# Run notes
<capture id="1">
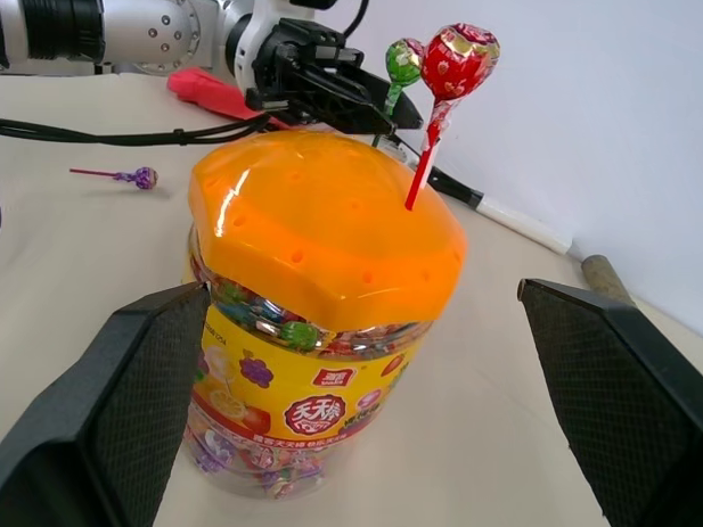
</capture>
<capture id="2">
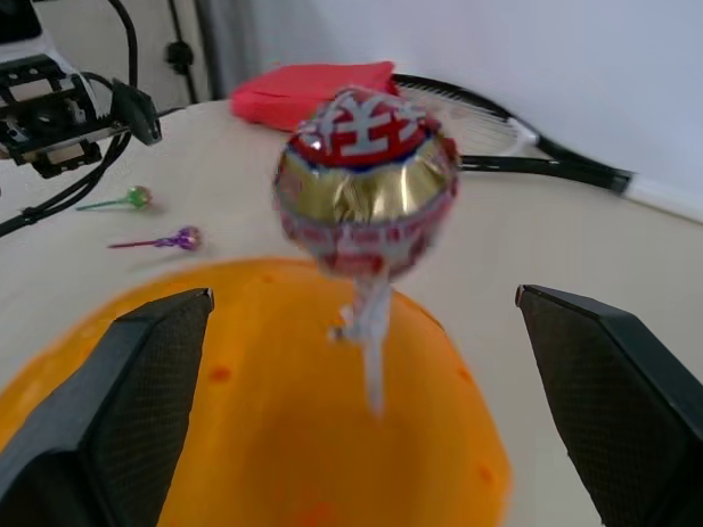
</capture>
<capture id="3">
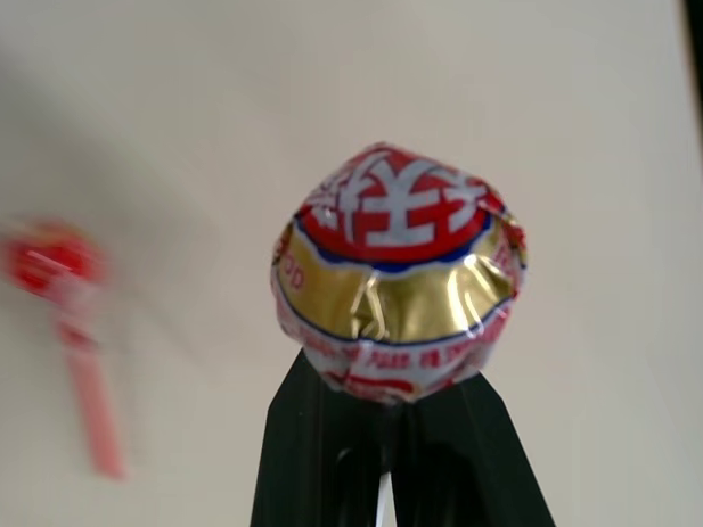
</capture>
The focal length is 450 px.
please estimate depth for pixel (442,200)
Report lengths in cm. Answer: approximately 6.0 centimetres
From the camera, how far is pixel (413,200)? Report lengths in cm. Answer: approximately 6.0 centimetres
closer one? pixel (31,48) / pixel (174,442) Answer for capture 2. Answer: pixel (174,442)
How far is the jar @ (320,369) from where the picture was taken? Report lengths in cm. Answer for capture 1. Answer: approximately 19.3 centimetres
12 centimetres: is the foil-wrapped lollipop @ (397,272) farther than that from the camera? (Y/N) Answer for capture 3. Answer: N
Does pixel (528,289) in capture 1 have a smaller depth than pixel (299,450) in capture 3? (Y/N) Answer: N
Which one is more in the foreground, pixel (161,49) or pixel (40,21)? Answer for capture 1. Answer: pixel (40,21)
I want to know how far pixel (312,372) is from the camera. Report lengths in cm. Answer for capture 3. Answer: approximately 7.1 centimetres
